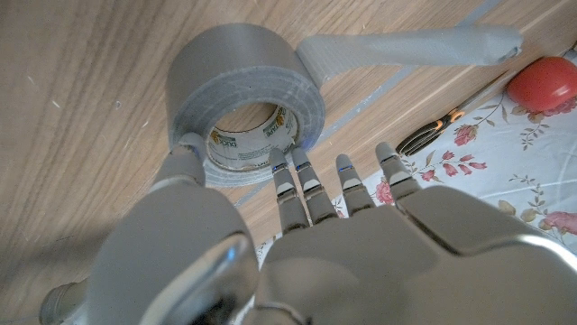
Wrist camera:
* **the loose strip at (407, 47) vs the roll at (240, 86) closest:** The roll
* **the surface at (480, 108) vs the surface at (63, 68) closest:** The surface at (63, 68)
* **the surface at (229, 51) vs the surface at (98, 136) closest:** The surface at (229, 51)
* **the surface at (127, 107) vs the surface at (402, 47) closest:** The surface at (127, 107)
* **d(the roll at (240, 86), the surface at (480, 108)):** 20 inches
